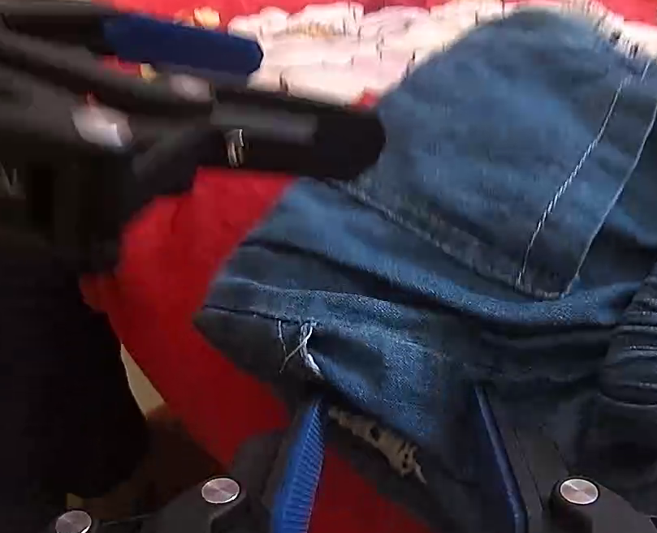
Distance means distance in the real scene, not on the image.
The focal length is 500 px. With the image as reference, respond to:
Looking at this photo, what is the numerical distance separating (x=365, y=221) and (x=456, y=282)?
31mm

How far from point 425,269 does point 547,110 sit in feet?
0.20

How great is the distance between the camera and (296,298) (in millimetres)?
125

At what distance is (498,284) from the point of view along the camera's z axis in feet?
0.37

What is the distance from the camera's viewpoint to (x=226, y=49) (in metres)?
0.17

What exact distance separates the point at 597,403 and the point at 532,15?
146 millimetres

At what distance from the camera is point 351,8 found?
0.945ft

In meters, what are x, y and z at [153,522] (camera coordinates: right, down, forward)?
(-0.031, 0.043, 0.074)

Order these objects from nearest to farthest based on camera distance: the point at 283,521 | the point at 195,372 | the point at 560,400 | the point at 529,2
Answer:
the point at 283,521, the point at 560,400, the point at 195,372, the point at 529,2

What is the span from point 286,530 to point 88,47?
0.483ft

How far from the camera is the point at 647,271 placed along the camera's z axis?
103 millimetres

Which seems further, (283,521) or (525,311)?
(525,311)

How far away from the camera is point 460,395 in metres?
0.11

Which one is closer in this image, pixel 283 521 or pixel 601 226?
pixel 283 521

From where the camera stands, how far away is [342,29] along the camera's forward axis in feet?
0.87

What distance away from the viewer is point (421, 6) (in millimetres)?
280

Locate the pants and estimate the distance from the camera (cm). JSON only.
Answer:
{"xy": [525, 228], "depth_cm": 11.4}

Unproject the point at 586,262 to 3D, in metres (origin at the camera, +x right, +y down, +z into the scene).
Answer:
(0.062, -0.001, 0.109)
